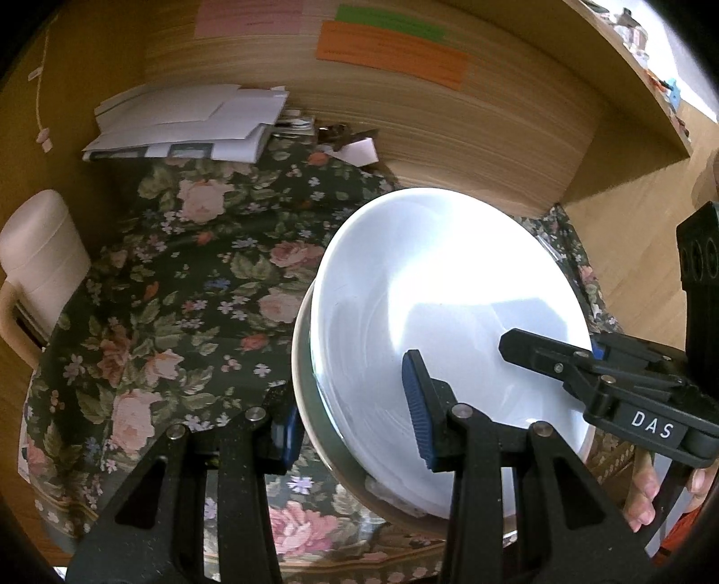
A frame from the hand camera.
Operator: Can you tell me which is farther away, the point at (544, 228) or the point at (496, 400)?
Robot: The point at (544, 228).
Operator: Determine whether the floral cloth at (180, 292) or the point at (534, 208) is closer to the camera. Answer 'n/a' if you can't see it.
Robot: The floral cloth at (180, 292).
Operator: what is distance of the point at (168, 249) to the camera
Robot: Roughly 25.6 centimetres.
